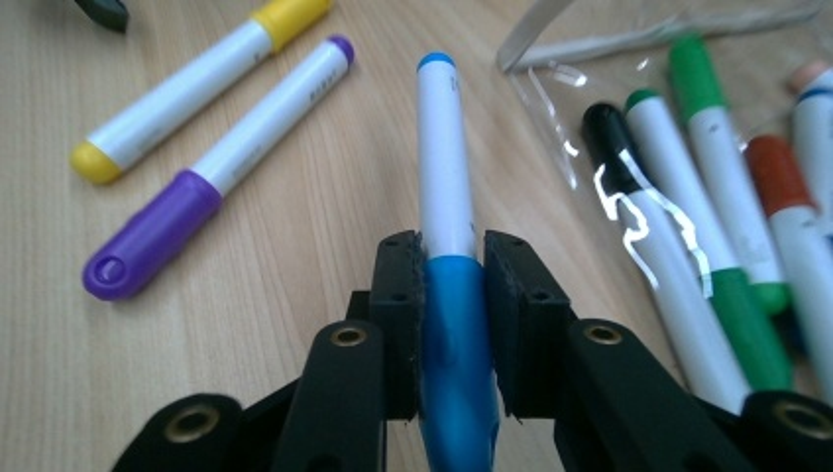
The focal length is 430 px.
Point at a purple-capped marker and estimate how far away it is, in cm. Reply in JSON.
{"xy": [148, 240], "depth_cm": 13.3}
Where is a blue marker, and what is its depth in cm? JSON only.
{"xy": [458, 421], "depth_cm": 8.0}
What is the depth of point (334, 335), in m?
0.072
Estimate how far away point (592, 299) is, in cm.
15.5
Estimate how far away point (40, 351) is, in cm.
12.8
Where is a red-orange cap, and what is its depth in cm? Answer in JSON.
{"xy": [773, 168], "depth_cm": 17.4}
